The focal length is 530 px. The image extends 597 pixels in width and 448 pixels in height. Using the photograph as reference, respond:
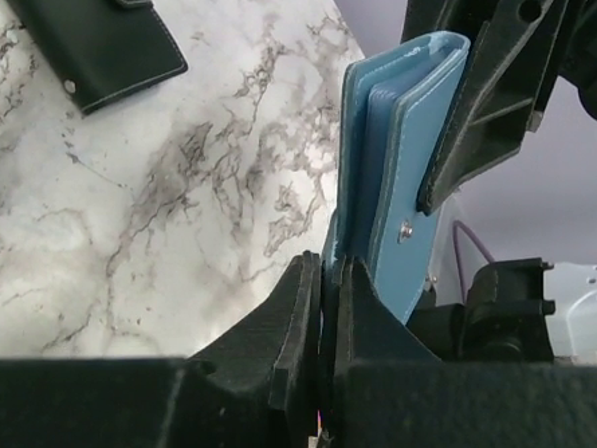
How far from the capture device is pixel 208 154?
0.363 metres

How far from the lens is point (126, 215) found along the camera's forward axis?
0.985 feet

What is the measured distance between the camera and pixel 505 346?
1.311ft

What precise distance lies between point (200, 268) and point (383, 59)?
223 millimetres

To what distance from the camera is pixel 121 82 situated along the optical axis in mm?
289

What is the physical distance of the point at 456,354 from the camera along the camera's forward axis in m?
0.438

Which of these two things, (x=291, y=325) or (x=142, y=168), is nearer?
(x=291, y=325)

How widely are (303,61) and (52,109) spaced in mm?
271

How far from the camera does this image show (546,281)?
0.415 m

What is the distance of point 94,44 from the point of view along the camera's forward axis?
283 millimetres

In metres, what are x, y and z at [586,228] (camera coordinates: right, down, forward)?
(0.407, 0.007, 0.702)

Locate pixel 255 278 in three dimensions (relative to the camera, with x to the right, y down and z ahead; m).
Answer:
(-0.029, 0.037, 0.371)

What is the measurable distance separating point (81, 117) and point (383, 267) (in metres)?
0.210

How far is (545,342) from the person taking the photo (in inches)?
15.43

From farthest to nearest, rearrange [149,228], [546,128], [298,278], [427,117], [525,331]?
[546,128]
[525,331]
[149,228]
[427,117]
[298,278]

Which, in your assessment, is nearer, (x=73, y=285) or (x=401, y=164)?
(x=401, y=164)

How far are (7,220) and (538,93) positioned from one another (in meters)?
0.245

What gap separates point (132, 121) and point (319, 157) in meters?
0.197

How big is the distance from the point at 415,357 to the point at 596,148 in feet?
2.186

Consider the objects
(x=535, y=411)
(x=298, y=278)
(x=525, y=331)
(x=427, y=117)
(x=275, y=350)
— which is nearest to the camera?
(x=535, y=411)

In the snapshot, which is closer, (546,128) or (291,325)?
(291,325)

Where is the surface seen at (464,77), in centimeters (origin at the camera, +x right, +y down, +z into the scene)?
(5.9, -5.2, 17.9)

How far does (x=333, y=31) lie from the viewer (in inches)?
22.20
